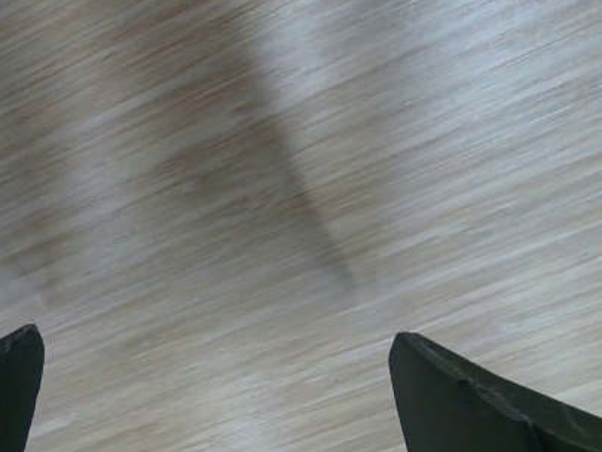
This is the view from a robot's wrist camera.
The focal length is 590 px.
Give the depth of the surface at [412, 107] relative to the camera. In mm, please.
around 141 mm
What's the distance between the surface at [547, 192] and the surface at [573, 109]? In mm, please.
around 22 mm
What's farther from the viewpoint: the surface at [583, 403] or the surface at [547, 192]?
the surface at [583, 403]
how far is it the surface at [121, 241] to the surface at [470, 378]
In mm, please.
around 88 mm
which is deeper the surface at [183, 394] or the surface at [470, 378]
the surface at [183, 394]
